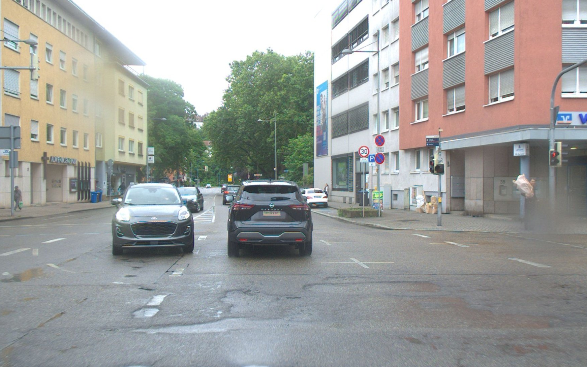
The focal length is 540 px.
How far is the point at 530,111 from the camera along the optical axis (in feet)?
73.3

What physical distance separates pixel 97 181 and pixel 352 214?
111ft

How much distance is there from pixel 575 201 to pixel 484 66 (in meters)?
8.61

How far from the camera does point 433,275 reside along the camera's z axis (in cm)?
920

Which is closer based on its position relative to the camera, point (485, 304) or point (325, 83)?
point (485, 304)

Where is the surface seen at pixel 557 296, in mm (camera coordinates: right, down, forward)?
(3643, 1481, 7521)

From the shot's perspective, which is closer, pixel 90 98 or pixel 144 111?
pixel 90 98

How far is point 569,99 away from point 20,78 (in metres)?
33.4

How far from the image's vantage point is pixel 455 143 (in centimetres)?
2697

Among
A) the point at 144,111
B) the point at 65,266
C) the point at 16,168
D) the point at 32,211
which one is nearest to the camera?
the point at 65,266

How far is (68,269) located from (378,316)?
616 centimetres

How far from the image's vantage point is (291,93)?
249 ft

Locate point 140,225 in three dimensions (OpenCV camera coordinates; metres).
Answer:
(-3.27, 0.85, 11.62)

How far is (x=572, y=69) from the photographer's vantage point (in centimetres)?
2264

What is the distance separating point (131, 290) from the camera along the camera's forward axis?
767cm

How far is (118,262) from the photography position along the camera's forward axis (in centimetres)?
1082

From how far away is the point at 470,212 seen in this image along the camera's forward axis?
88.0 feet

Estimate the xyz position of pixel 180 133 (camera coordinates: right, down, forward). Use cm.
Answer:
(-1638, -696, 7899)

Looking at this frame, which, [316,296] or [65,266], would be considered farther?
[65,266]

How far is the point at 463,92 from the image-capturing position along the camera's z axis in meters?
27.2

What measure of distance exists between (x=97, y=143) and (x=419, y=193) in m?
33.8

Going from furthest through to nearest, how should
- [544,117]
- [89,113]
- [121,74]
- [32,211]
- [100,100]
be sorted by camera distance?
[121,74]
[100,100]
[89,113]
[32,211]
[544,117]

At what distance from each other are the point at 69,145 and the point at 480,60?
33.8 meters
